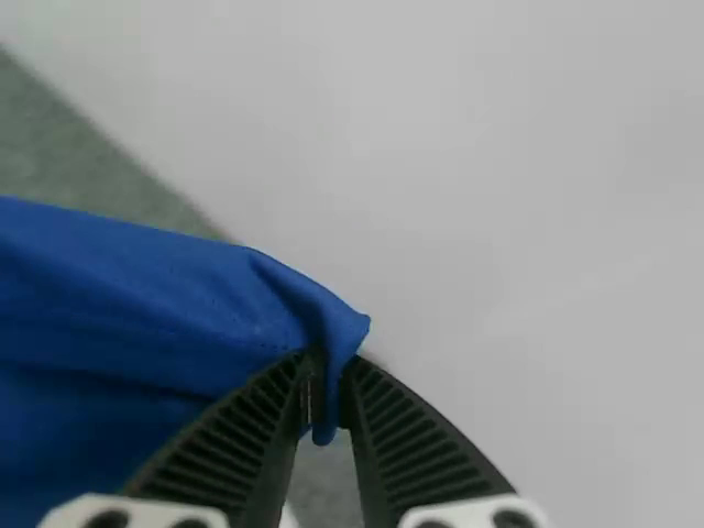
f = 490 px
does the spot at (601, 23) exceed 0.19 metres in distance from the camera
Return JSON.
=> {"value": true}
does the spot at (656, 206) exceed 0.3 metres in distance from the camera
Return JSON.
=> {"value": true}
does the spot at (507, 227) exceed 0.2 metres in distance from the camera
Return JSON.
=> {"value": true}
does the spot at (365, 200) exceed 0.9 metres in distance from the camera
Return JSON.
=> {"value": false}
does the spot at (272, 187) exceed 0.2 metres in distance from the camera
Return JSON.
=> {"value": true}
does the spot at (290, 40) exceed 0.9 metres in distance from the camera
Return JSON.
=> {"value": false}
